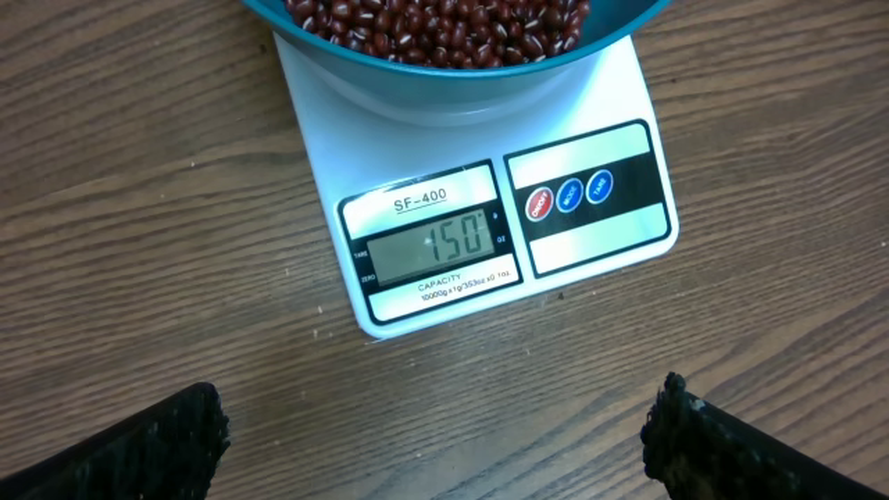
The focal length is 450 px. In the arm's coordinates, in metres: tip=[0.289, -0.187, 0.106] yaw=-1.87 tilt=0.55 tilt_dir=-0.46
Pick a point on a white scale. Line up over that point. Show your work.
White scale: at (497, 202)
Going straight down, the gripper lands at: (420, 345)
Gap right in the image ~ 0.032 m
Gap up in the image ~ 0.063 m
Image right, in the arm's axes = (cos(yaw), sin(yaw)) = (cos(-1.87), sin(-1.87)) = (-0.295, -0.956)
Image up, in the arm's axes = (-sin(yaw), cos(yaw)) = (0.956, -0.295)
Move = gap right * image right + gap up * image up = 0.032 * (-0.295, -0.956) + 0.063 * (0.956, -0.295) = (0.051, -0.049) m
Goal = tip + move = (0.289, -0.187) + (0.051, -0.049) = (0.340, -0.236) m
Distance to move = sqrt(0.051**2 + (-0.049)**2) = 0.071 m
Lined up before moving (within 0.02 m)? 0.071 >= 0.02, so no
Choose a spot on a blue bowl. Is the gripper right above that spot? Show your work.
Blue bowl: at (507, 78)
Going straight down, the gripper lands at: (420, 345)
Gap right in the image ~ 0.018 m
Gap up in the image ~ 0.080 m
Image right, in the arm's axes = (cos(yaw), sin(yaw)) = (cos(-1.87), sin(-1.87)) = (-0.295, -0.956)
Image up, in the arm's axes = (-sin(yaw), cos(yaw)) = (0.956, -0.295)
Move = gap right * image right + gap up * image up = 0.018 * (-0.295, -0.956) + 0.080 * (0.956, -0.295) = (0.071, -0.041) m
Goal = tip + move = (0.289, -0.187) + (0.071, -0.041) = (0.360, -0.228) m
Distance to move = sqrt(0.071**2 + (-0.041)**2) = 0.082 m
Lined up (within 0.02 m)? 0.082 >= 0.02, so no
